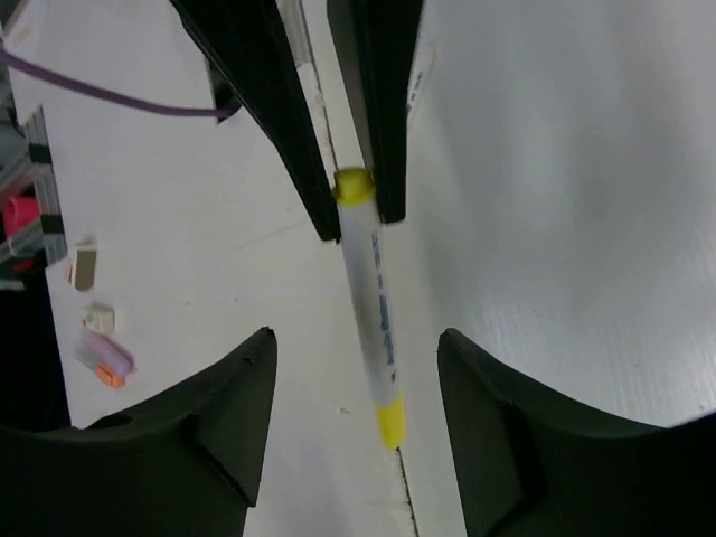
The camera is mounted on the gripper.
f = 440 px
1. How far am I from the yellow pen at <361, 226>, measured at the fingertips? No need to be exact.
approx. 4 centimetres
